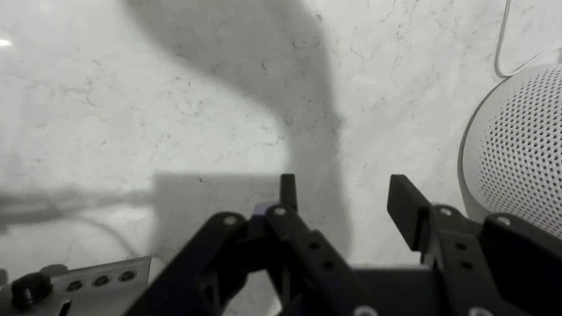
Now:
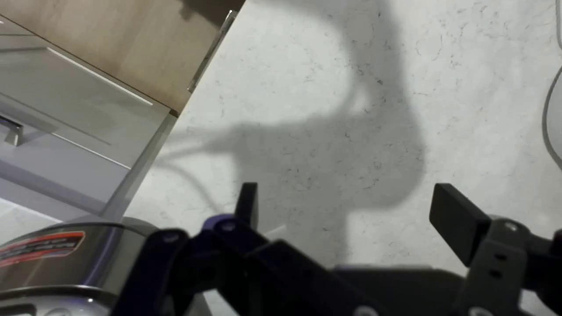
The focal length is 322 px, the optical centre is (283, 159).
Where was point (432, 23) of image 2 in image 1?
out of view
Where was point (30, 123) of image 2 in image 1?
out of view
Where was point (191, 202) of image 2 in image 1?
[19, 66]
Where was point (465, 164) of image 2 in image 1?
[380, 159]
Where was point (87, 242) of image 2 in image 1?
out of view
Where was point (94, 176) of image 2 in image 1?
out of view
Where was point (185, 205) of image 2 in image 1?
[7, 67]
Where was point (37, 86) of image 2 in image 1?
out of view
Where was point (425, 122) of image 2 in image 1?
[354, 91]
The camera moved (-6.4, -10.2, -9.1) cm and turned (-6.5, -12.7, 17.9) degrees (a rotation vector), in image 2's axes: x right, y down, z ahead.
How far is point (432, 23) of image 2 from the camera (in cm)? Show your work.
Same point in image 1: out of view, so can't triangulate
Depth ≈ 38.0 cm
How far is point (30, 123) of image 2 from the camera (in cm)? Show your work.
Same point in image 1: out of view, so can't triangulate
Depth ≈ 57.0 cm
